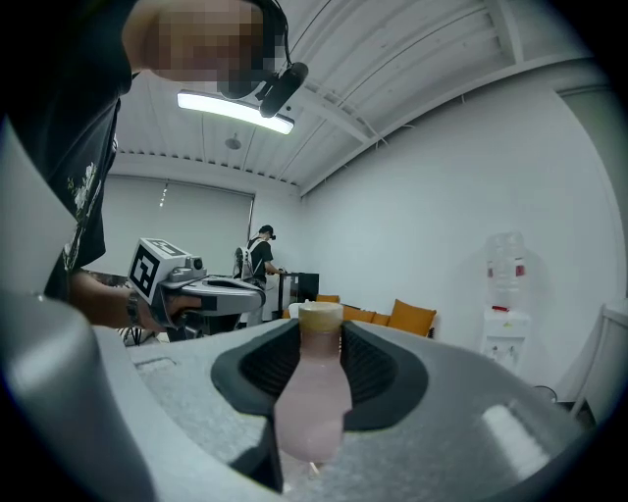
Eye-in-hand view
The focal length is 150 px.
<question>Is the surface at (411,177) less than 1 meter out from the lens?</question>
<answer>no</answer>
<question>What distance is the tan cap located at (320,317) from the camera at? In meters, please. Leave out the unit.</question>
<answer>0.10</answer>
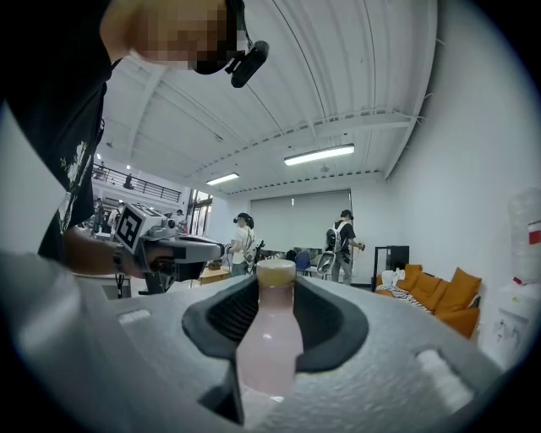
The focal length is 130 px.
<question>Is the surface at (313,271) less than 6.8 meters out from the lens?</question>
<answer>yes</answer>
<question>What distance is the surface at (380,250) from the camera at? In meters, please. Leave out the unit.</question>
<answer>2.07</answer>
